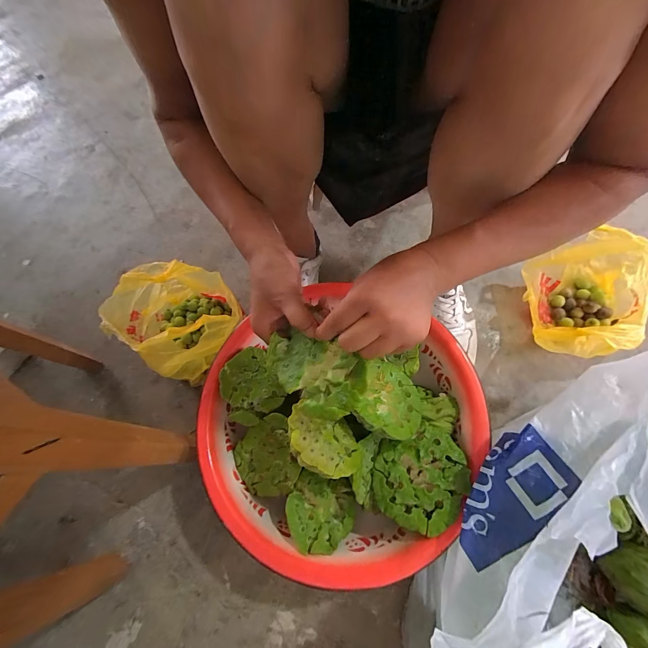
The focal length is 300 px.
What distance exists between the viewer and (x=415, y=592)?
354 millimetres

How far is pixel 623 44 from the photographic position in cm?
16.1

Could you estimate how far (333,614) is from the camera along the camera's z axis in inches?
14.75

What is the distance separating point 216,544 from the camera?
40.8cm

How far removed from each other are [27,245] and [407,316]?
786 millimetres

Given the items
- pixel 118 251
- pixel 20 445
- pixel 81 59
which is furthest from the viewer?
pixel 81 59

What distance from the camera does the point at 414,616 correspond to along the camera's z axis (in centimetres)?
34.3

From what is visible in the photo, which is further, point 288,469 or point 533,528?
point 288,469

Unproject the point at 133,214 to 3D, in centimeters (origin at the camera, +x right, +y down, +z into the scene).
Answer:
(-41.3, -23.7, 65.1)

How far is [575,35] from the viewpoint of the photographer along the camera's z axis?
15.8 centimetres

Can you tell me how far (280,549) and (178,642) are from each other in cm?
20.8

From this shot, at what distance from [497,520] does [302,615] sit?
277 mm

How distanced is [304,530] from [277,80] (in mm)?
415

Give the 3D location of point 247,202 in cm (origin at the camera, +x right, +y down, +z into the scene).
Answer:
(-8.5, -13.5, 33.4)

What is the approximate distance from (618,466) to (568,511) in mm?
57

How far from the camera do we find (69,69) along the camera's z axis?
894mm

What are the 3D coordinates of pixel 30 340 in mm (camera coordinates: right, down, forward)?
(-370, 21, 379)

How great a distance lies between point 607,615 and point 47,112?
4.782ft

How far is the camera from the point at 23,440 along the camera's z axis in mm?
182

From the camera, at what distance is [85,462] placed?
0.229 m

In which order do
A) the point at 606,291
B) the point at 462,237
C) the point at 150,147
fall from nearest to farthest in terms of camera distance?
the point at 462,237
the point at 606,291
the point at 150,147

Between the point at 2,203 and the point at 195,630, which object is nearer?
the point at 195,630
